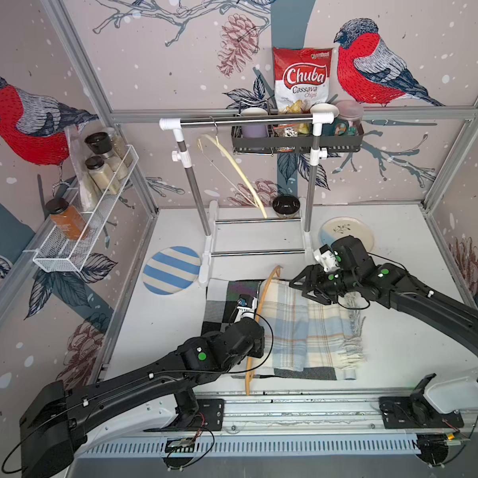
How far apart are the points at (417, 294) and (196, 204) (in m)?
0.696
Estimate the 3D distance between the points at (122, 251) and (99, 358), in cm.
40.8
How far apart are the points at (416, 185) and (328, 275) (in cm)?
78.2
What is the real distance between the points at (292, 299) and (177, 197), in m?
0.681
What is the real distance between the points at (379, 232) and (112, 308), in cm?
101.3
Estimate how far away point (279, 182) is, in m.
1.216
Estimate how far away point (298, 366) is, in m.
0.774
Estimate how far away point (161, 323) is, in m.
0.911
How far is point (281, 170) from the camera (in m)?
1.176
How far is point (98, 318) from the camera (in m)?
0.907
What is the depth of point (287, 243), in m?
1.098
